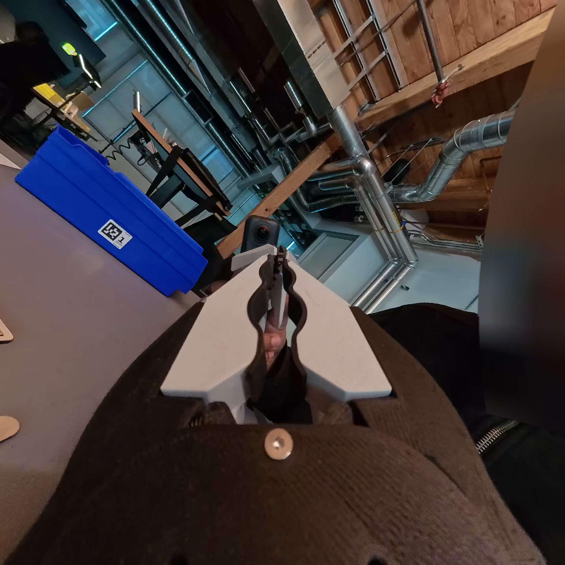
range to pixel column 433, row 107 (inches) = 93.6
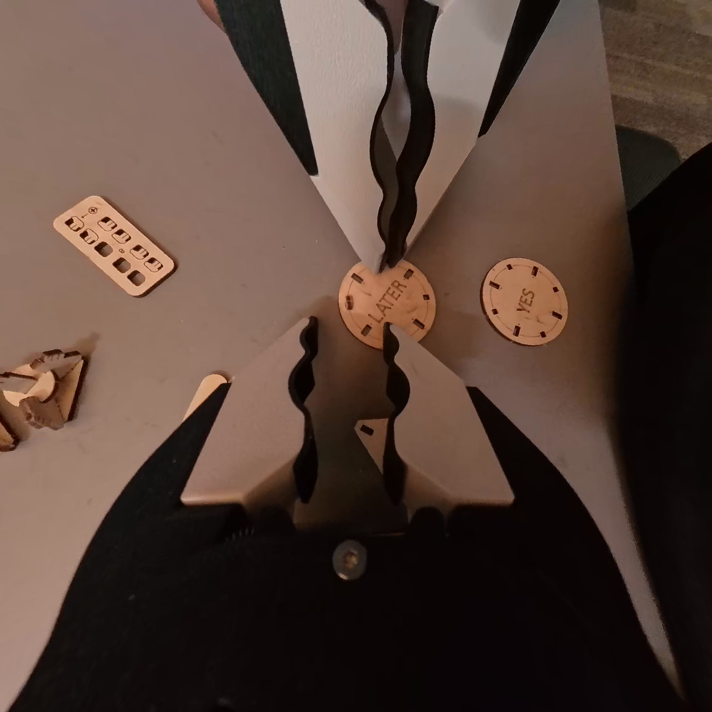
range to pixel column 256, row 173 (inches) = 6.4
